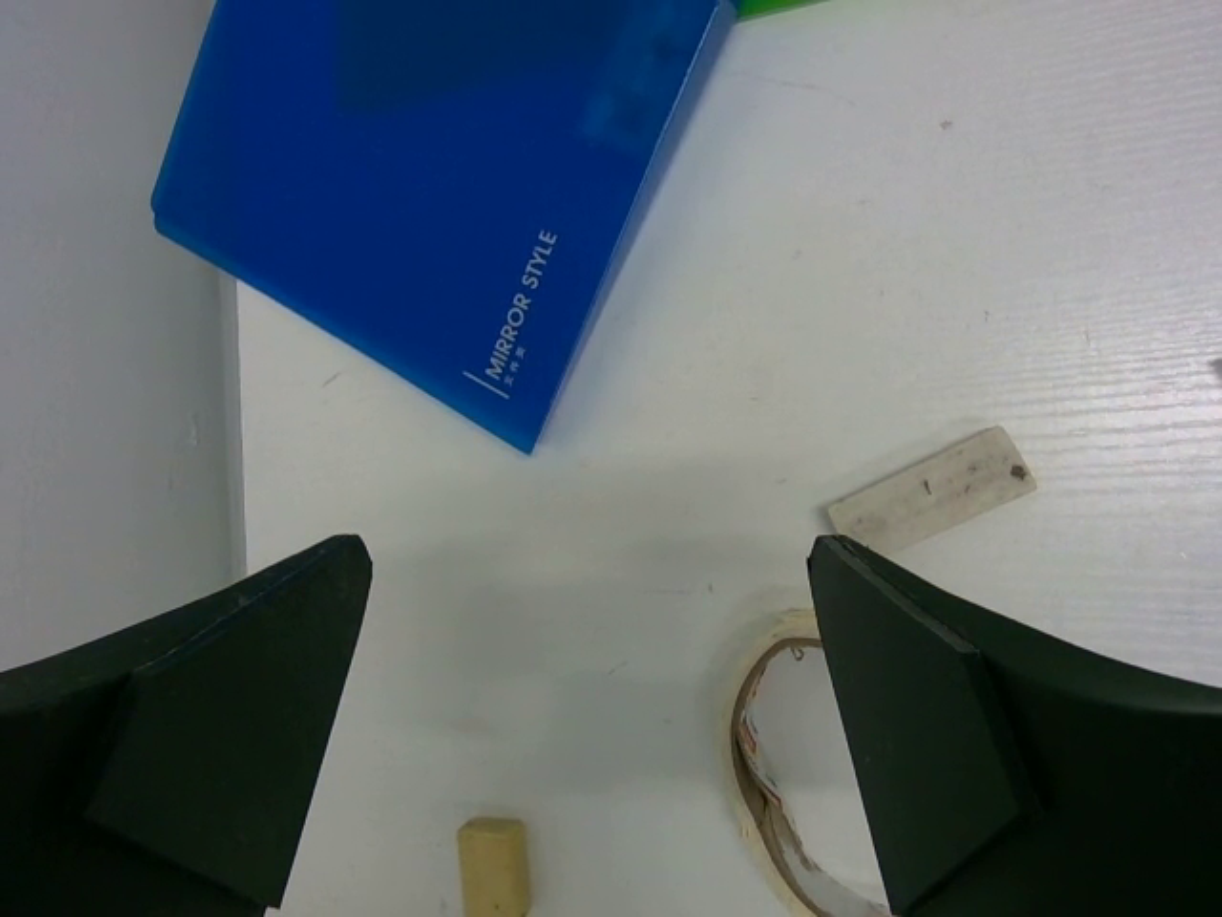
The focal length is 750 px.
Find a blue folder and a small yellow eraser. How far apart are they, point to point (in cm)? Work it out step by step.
Blue folder: at (426, 176), depth ≈ 27.4 cm
Small yellow eraser: at (493, 864), depth ≈ 26.0 cm
Gap in the image plane ≈ 24.8 cm
Depth gap = 27.4 - 26.0 = 1.4 cm
Straight-line distance = sqrt(gap in the image plane^2 + depth gap^2) = sqrt(24.8^2 + 1.4^2) = 24.8 cm
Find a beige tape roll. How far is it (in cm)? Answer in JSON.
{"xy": [799, 883], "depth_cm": 23.3}
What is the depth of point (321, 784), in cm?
30.3
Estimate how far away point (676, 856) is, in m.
0.248
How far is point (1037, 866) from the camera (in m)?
0.072
